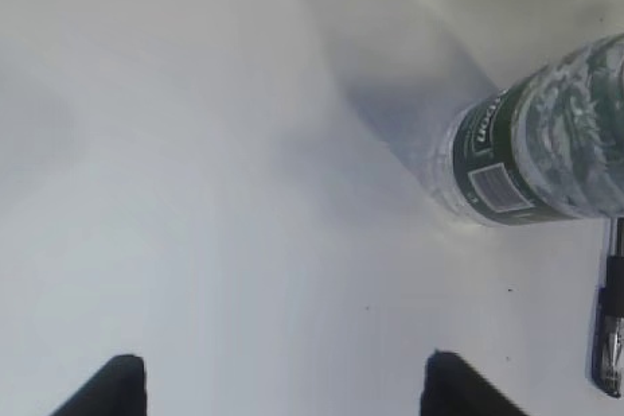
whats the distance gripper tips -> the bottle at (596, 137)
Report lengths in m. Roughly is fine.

0.14 m.

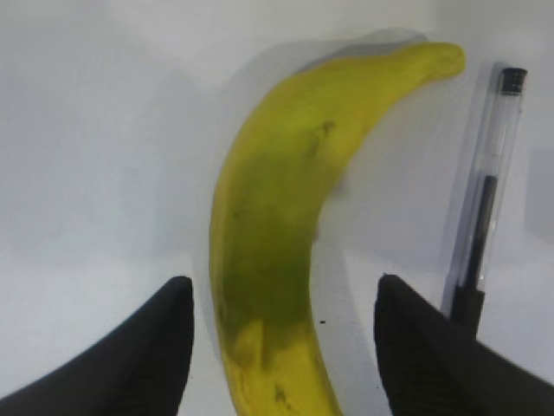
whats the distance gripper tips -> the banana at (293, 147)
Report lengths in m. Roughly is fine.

0.05 m.

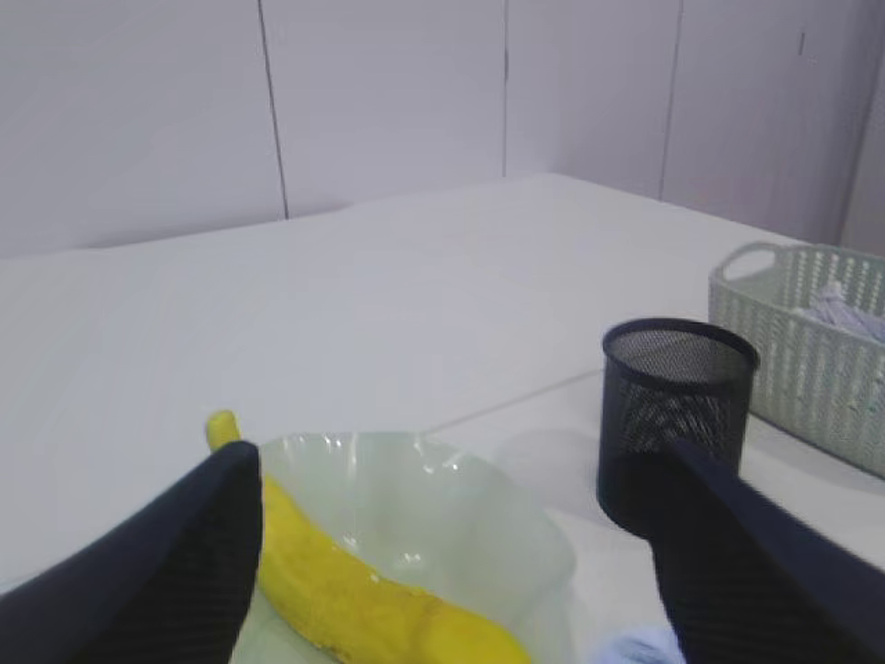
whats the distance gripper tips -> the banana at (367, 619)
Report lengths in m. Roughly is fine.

0.22 m.

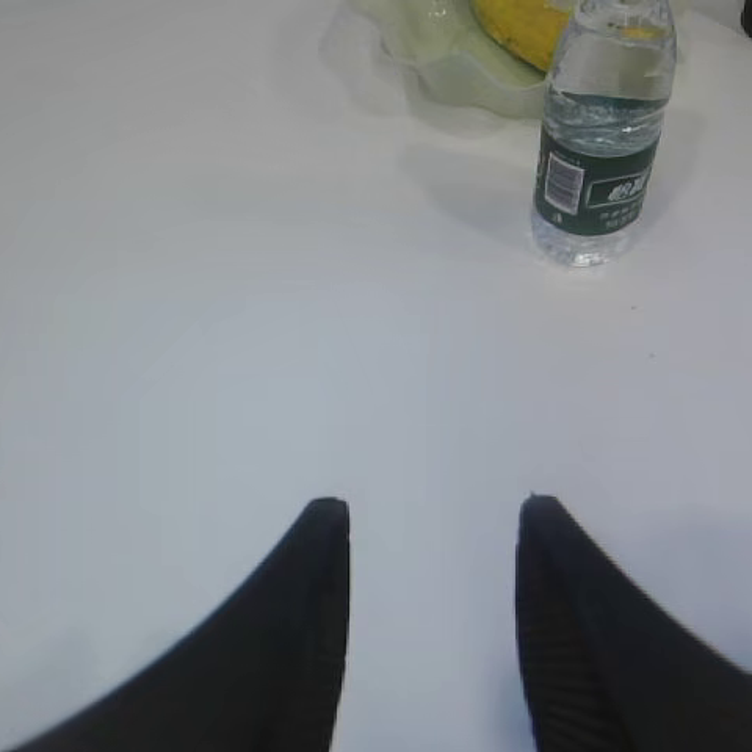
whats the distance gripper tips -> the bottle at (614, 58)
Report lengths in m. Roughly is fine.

0.29 m.

